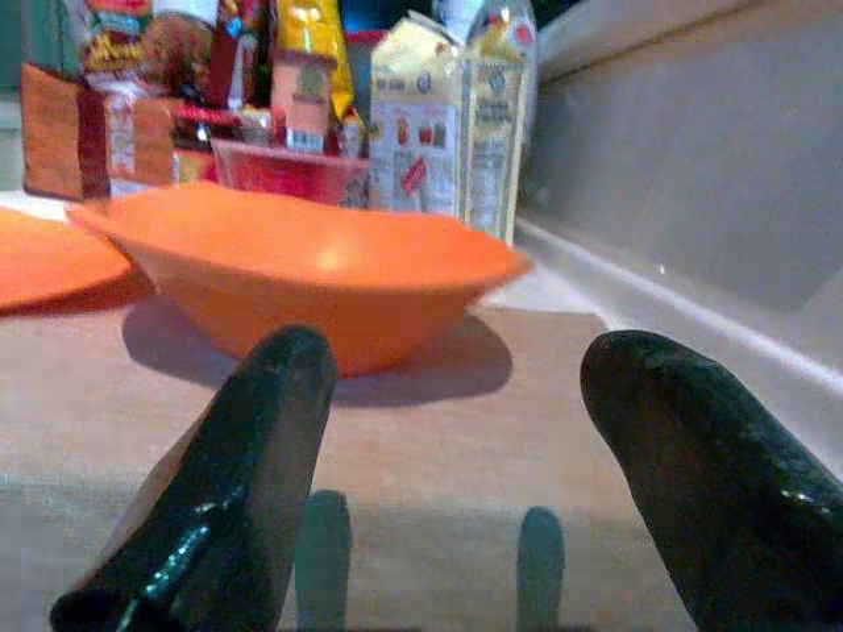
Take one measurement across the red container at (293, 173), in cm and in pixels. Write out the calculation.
Actual size: about 11.9 cm
Opposite edges: (216, 163), (367, 184)
Size in the image = sqrt((367 - 216)^2 + (184 - 163)^2) = 152 px
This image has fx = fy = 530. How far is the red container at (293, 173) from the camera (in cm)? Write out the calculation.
Distance from the camera = focal length * actual size / size in the image = 530 * 11.9 / 152 = 41.5 cm
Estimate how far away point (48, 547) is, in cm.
14.2
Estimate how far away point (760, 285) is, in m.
0.259
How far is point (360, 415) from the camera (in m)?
0.192
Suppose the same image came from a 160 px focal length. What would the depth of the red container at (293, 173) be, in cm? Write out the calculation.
Distance from the camera = focal length * actual size / size in the image = 160 * 11.9 / 152 = 12.5 cm
